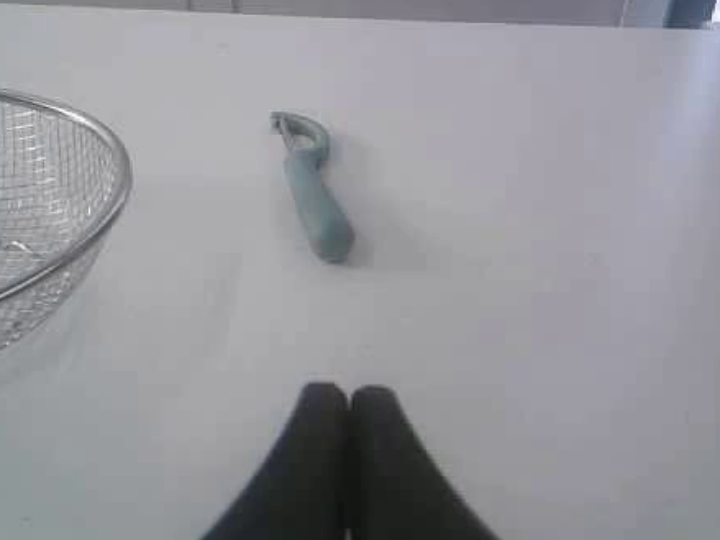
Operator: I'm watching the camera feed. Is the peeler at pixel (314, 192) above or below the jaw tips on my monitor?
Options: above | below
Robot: above
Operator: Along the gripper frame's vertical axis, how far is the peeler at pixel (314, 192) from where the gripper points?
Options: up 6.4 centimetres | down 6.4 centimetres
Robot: down 6.4 centimetres
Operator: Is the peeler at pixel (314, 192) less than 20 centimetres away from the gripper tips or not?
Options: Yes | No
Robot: No
